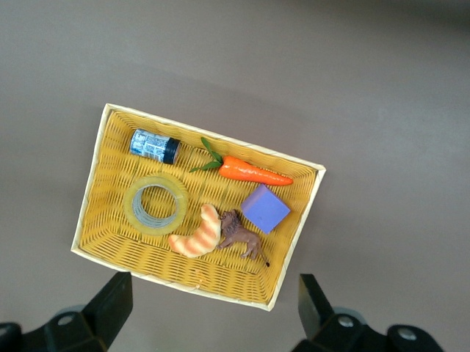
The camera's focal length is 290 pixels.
Comparing the tape with the brown basket located at x=106, y=240, is it an error to call the tape the smaller one? Return JSON.

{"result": "no"}

If the camera pans left, does the tape leave the frame earlier or later than whatever is at the centre right now? Return JSON.

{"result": "later"}

With the tape in the right hand and the brown basket located at x=106, y=240 in the left, each pinched across its width, which hand has the smaller gap between its fingers, left arm or right arm? Return JSON.

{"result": "right arm"}

